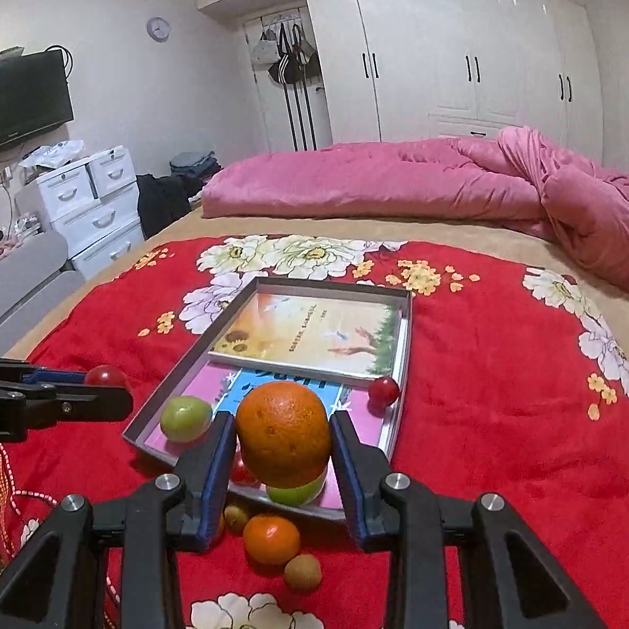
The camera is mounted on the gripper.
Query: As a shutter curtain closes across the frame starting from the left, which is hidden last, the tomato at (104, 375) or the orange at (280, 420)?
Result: the orange
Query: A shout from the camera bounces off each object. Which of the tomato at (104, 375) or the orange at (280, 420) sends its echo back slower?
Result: the tomato
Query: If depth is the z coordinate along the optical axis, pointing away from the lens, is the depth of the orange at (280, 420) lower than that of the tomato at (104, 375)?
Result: yes
